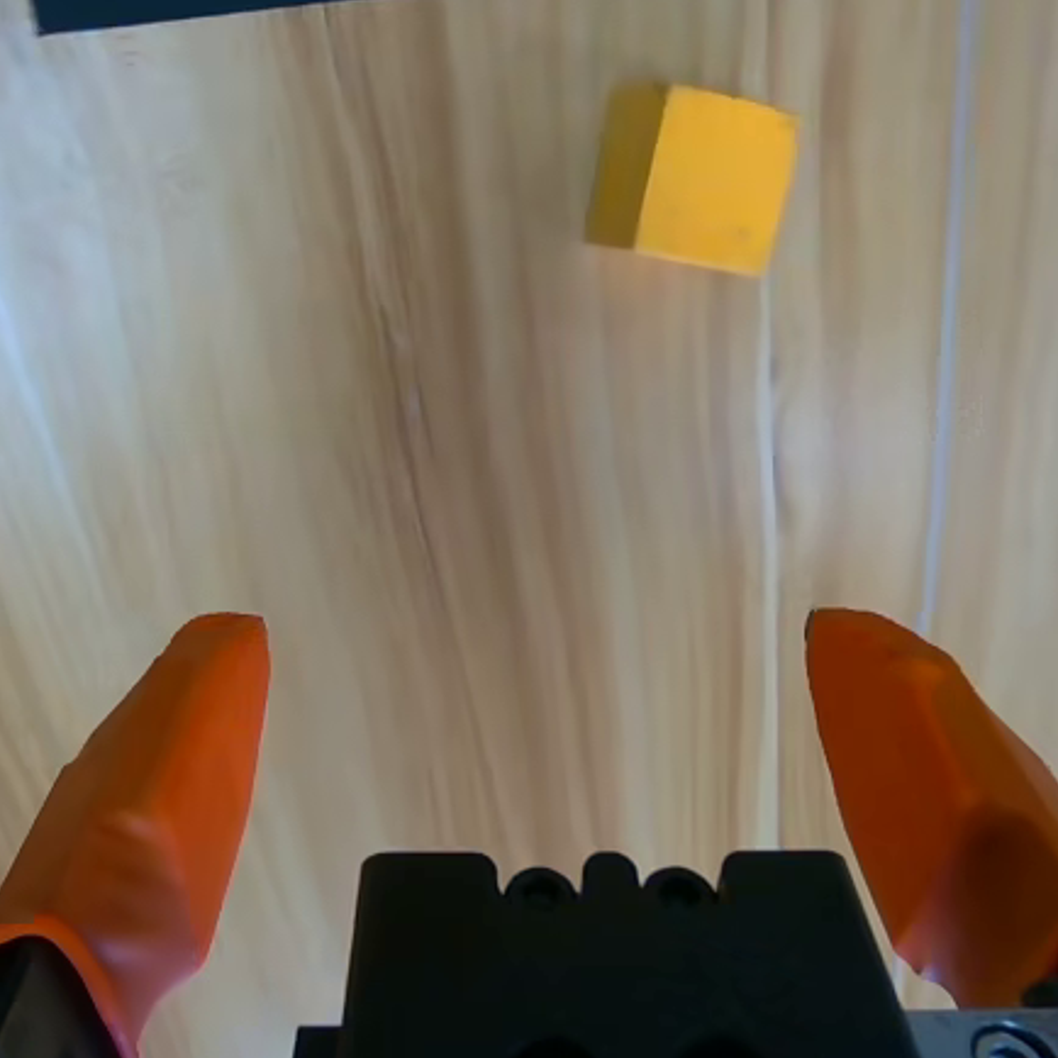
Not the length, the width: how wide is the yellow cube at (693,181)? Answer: about 5.3 centimeters
